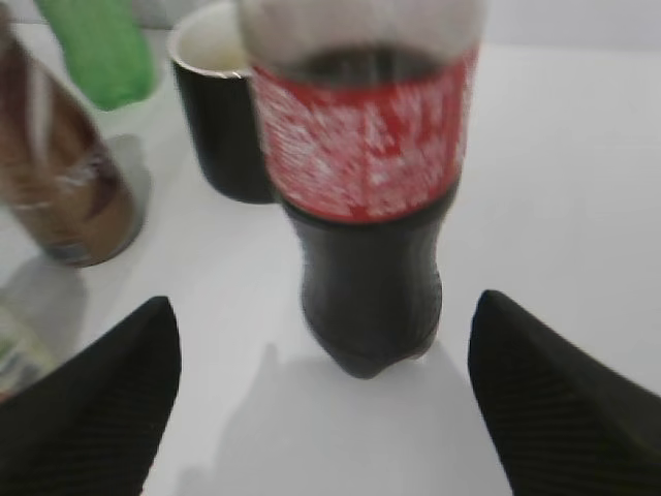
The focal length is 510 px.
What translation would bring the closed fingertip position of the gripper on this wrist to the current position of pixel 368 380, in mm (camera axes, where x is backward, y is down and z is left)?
(-81, 35, -15)

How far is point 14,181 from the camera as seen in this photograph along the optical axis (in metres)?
0.225

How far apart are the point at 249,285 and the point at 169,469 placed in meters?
0.082

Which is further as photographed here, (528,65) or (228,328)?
(528,65)

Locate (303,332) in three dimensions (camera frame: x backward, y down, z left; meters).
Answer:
(-0.219, 0.045, 0.013)

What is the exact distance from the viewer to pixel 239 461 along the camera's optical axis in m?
0.187

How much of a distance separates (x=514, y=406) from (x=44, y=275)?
0.247 metres

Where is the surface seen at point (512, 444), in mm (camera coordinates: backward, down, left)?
(-100, 42, -35)

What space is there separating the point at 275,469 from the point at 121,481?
103mm

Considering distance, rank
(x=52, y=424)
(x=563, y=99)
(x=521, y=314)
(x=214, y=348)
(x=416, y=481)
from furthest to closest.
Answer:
1. (x=563, y=99)
2. (x=214, y=348)
3. (x=416, y=481)
4. (x=521, y=314)
5. (x=52, y=424)

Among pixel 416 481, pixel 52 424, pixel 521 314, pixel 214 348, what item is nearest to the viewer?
pixel 52 424

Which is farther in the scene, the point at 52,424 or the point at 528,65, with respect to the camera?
the point at 528,65

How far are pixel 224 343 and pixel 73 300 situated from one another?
85 millimetres

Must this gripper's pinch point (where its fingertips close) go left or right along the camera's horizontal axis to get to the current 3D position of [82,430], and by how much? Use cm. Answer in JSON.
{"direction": "left", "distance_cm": 3.7}

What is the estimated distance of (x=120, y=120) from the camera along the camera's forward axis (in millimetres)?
344

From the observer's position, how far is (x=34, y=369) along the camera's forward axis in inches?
8.52

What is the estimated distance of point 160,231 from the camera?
0.878 ft

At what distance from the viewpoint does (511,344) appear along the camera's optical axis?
98 millimetres

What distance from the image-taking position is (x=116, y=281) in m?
0.251

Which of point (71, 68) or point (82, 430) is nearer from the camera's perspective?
point (82, 430)

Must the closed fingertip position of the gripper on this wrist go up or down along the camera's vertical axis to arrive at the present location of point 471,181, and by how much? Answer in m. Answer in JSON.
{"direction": "up", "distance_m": 0.051}

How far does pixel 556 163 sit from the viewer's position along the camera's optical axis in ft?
0.877

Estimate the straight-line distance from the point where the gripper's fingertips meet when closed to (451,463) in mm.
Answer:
91

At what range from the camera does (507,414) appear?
0.102 meters

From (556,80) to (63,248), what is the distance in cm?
29.5

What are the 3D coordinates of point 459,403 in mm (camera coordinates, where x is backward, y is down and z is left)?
(-192, 66, -47)

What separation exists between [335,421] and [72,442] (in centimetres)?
13.1
